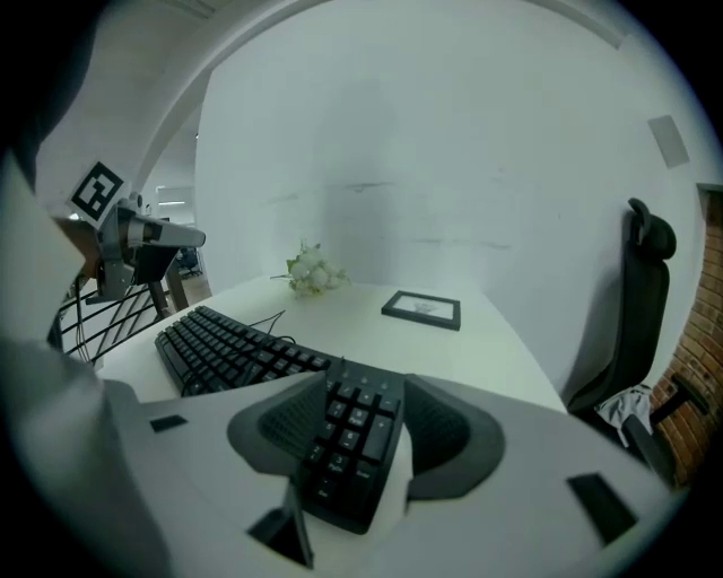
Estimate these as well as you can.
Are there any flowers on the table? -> Yes, there are.
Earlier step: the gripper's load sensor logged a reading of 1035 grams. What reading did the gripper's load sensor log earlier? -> The load sensor logged 1035 grams.
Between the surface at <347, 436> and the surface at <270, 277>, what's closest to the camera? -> the surface at <347, 436>
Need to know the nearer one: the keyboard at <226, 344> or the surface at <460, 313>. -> the keyboard at <226, 344>
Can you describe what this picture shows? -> A wide-angle view from a gripper over a white table holding a black keyboard, some pale flowers and a dark picture frame, with an office chair to the right and another device with a square marker to the left.
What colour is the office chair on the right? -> Black.
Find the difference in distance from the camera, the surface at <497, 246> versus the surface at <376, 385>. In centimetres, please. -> approximately 23 centimetres
